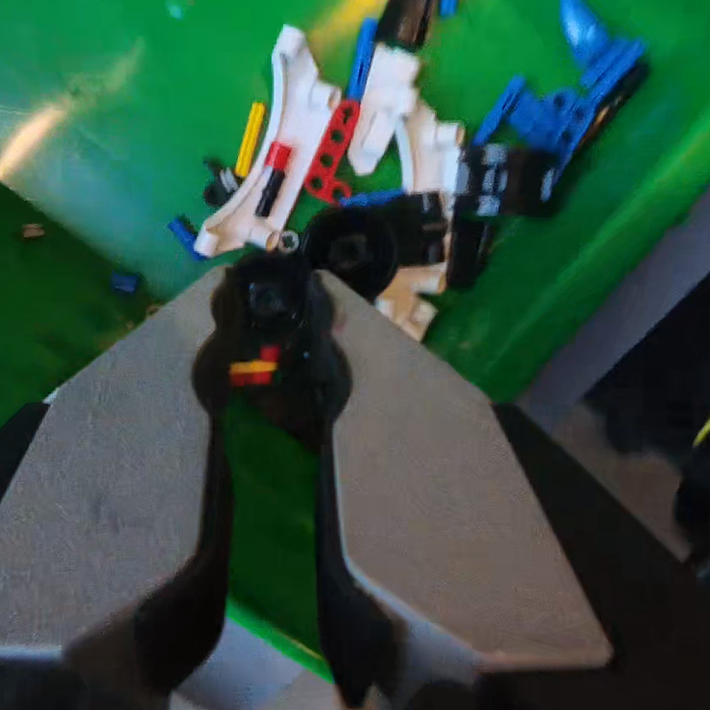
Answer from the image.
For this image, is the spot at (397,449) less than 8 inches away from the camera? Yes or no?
yes

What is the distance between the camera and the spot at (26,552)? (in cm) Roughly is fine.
It's 7 centimeters away.

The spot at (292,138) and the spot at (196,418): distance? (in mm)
~149 millimeters

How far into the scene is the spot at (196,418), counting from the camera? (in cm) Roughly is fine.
The camera is 9 centimeters from the spot at (196,418).

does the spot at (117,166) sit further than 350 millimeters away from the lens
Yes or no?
no

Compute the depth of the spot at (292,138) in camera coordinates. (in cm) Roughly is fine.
Its depth is about 22 centimeters.

